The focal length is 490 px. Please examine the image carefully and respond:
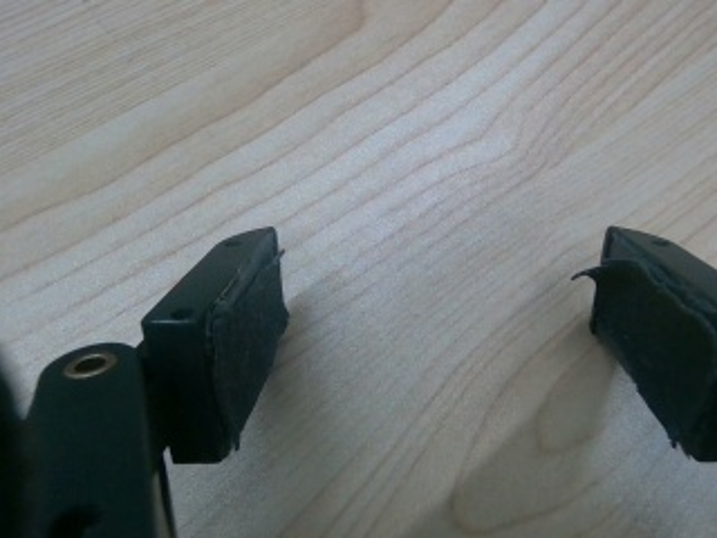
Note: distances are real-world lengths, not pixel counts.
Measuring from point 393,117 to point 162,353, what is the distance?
91mm

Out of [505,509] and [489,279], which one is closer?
[505,509]

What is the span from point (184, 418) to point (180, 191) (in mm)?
73

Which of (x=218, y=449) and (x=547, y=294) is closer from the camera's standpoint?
(x=218, y=449)

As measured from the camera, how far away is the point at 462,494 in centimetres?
9.0

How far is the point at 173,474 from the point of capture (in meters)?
0.096

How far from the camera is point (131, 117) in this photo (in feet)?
0.455

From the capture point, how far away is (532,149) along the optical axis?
124 mm

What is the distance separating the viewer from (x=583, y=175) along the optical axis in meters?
0.119

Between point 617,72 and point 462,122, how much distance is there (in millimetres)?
50

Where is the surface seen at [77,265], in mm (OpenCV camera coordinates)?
(-65, -1, 119)

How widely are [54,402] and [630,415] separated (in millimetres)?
97

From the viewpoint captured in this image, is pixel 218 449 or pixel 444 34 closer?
pixel 218 449

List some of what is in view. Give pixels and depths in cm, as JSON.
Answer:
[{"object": "pale wooden counter", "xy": [433, 135], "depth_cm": 12.8}]

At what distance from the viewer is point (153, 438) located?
0.059 meters

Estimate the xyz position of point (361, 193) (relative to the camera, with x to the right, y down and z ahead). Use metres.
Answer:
(0.001, -0.019, 0.122)

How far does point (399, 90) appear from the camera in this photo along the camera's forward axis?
0.447 ft

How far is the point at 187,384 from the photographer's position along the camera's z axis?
67mm
